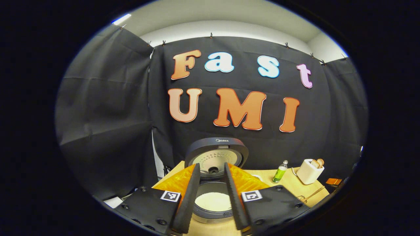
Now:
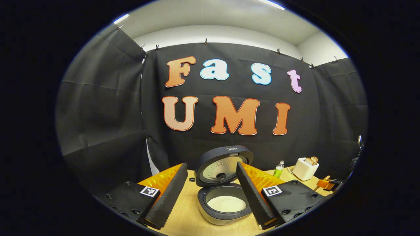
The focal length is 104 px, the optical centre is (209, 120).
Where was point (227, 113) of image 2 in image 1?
[231, 106]
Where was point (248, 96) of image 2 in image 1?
[254, 89]
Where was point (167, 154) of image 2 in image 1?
[172, 146]
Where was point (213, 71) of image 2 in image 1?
[218, 64]
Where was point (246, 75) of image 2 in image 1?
[252, 67]
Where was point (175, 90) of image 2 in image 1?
[180, 82]
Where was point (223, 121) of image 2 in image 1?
[226, 113]
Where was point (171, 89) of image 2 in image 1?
[176, 82]
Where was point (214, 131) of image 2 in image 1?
[217, 123]
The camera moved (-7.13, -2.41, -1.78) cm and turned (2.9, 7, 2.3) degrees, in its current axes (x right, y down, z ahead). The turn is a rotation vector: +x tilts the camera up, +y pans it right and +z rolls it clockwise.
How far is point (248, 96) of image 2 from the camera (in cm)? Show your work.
Match in image 1: (254, 89)
Lens distortion: too large to triangulate
Depth: about 76.2 cm
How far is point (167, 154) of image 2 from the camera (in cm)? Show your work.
Match in image 1: (172, 146)
Lens distortion: too large to triangulate
Depth: about 97.7 cm
